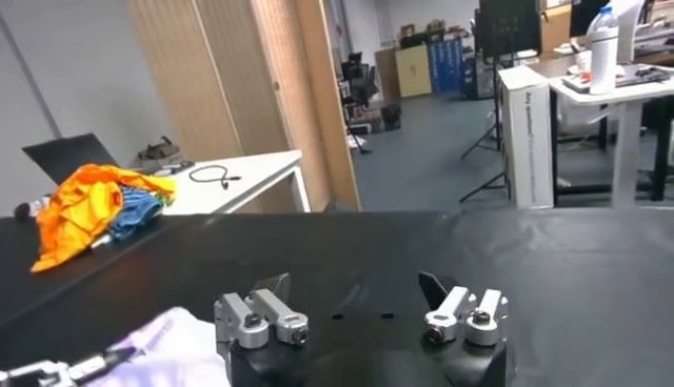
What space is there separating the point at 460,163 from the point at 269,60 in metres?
1.986

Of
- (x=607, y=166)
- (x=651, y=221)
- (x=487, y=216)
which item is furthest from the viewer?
(x=607, y=166)

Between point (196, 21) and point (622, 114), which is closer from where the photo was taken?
point (622, 114)

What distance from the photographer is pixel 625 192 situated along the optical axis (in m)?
1.247

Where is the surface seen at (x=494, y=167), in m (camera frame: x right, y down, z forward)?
(1.300, -0.263, 2.893)

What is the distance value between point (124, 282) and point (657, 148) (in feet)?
8.070

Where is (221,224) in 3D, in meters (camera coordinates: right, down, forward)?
(-0.271, 0.059, 0.800)

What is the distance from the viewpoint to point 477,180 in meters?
2.735

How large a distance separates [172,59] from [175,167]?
3.842 ft

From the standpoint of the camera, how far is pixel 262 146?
2346 millimetres

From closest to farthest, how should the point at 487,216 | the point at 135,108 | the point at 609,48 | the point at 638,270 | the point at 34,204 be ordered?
the point at 638,270 → the point at 487,216 → the point at 609,48 → the point at 34,204 → the point at 135,108

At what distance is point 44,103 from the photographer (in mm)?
3033

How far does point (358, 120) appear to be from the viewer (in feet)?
18.139

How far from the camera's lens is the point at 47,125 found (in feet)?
9.972

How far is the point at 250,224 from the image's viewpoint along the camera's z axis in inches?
29.86

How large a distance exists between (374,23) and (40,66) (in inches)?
215.37

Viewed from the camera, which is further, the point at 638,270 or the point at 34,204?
the point at 34,204

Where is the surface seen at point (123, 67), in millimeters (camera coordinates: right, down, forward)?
(-2312, -1410, 3683)

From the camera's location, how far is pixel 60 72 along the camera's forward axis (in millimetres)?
3165

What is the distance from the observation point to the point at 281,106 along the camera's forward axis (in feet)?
6.912

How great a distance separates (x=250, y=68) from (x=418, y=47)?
5.783 meters

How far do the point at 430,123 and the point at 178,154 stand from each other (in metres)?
3.364

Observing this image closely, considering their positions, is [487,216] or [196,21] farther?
[196,21]
